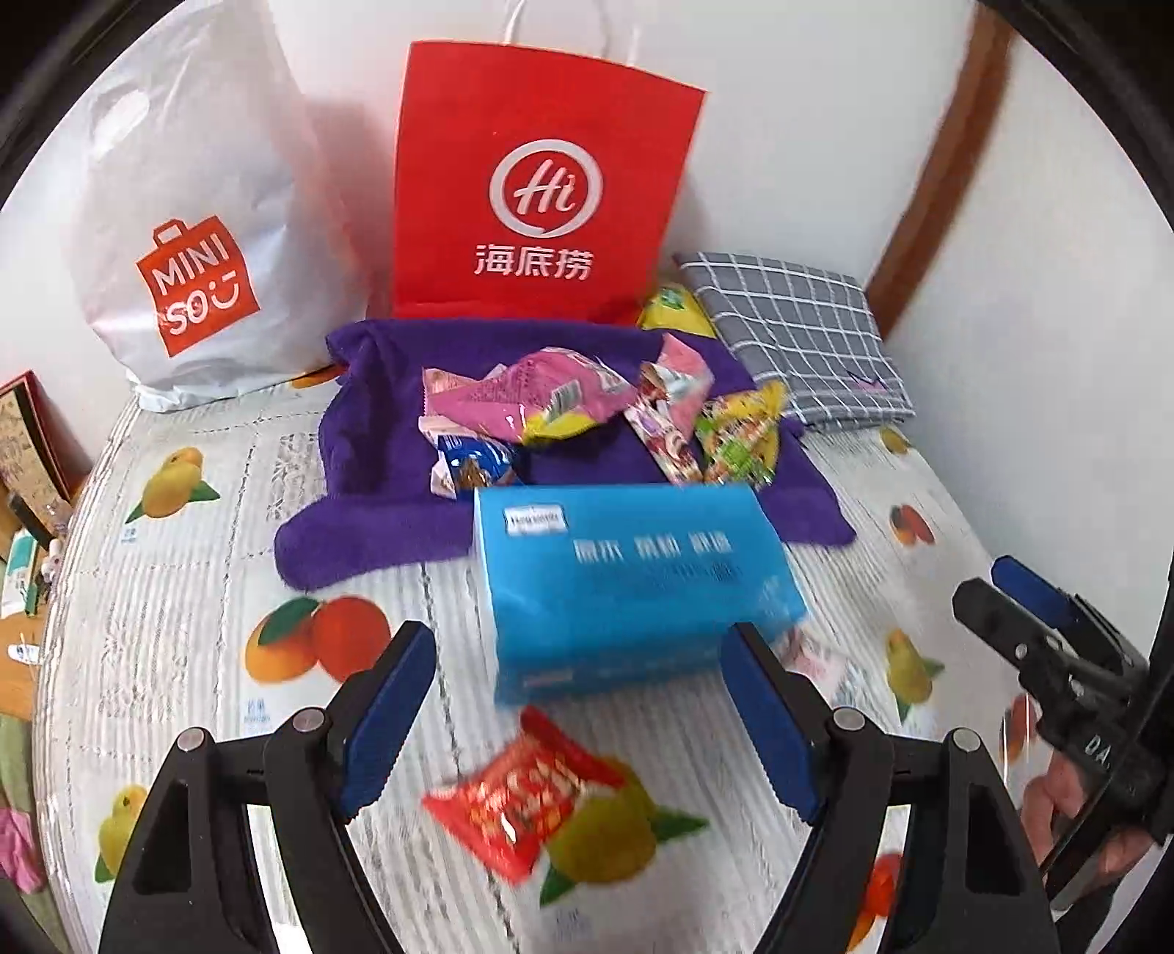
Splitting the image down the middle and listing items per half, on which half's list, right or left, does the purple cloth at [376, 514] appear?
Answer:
left
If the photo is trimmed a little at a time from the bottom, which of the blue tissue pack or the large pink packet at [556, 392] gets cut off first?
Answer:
the blue tissue pack
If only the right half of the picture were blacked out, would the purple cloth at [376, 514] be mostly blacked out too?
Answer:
no
